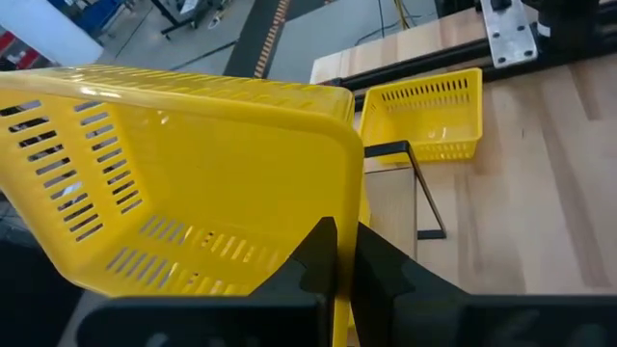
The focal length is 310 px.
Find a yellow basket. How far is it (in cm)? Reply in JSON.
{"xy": [422, 111], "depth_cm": 50.1}
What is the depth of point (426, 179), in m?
0.443
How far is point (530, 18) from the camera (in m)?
0.471
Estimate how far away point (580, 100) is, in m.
0.394
